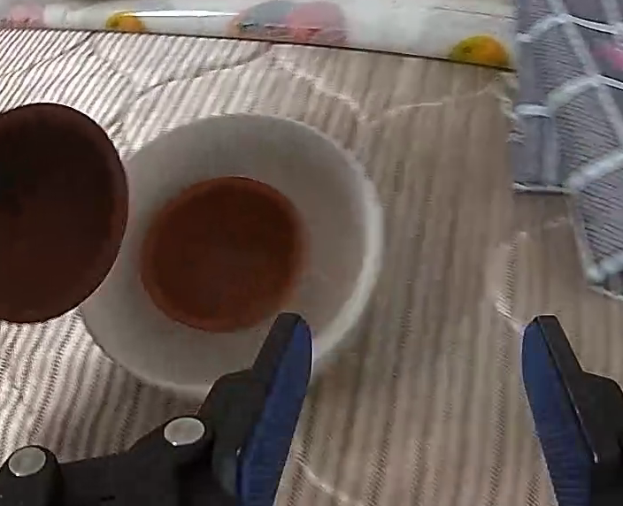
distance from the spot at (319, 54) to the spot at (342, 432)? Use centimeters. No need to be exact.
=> 23
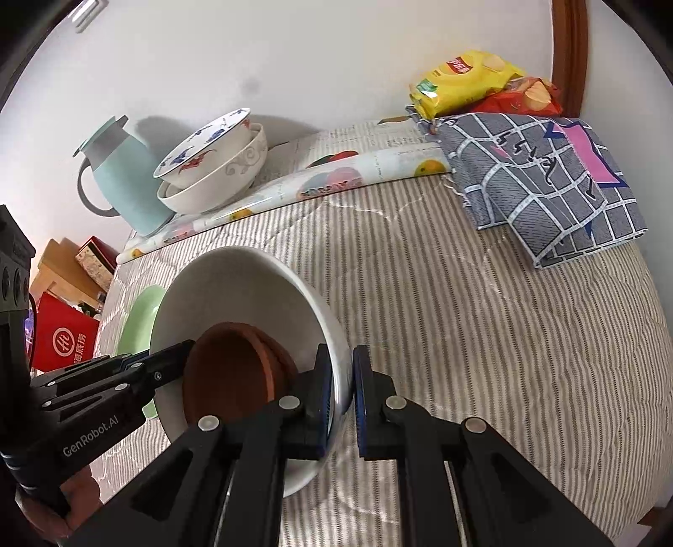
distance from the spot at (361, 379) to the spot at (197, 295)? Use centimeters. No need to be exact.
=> 10
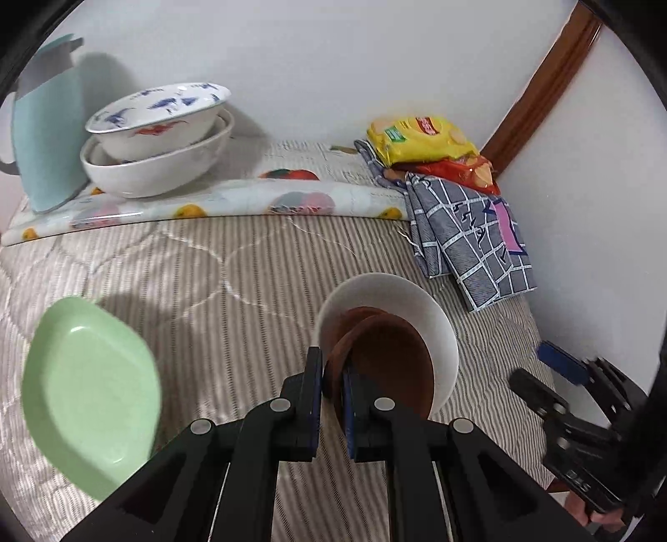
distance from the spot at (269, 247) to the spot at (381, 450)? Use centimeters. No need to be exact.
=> 23
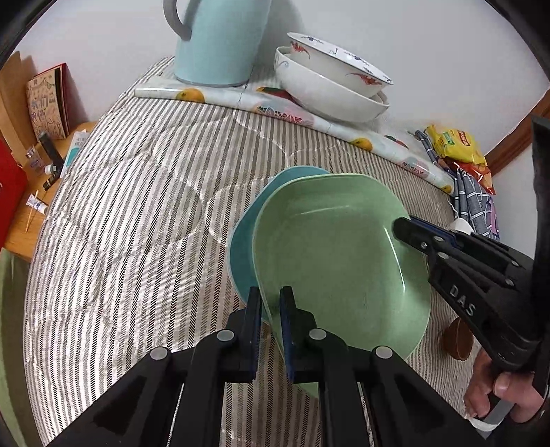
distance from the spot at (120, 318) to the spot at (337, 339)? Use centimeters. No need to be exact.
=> 15
